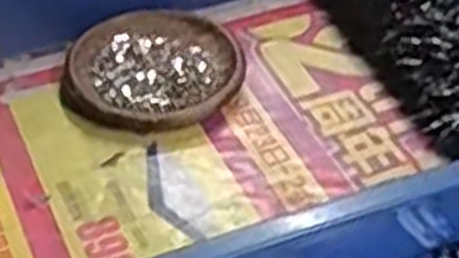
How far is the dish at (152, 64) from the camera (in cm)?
62.2
